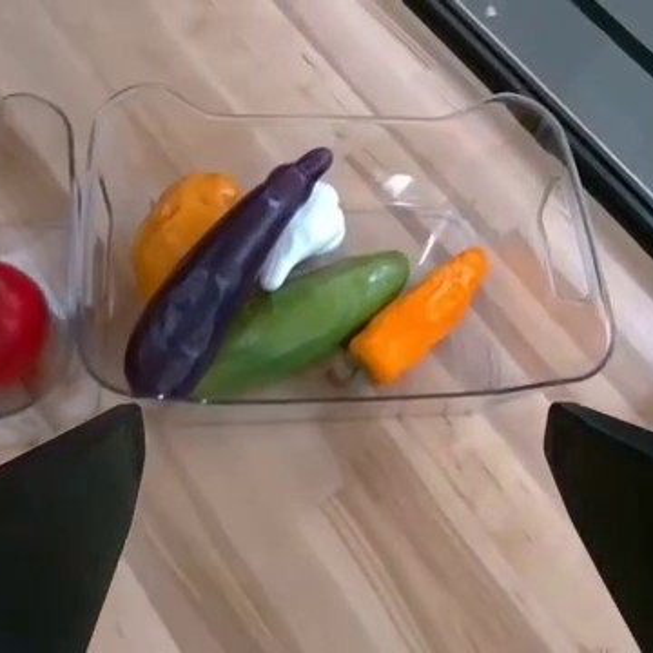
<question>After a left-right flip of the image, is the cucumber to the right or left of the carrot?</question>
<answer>Right.</answer>
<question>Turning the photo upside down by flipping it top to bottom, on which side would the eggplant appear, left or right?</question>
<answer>Left.</answer>
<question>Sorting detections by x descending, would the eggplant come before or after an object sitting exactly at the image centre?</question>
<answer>After.</answer>
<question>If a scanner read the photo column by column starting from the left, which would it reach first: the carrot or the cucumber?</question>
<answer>The cucumber.</answer>
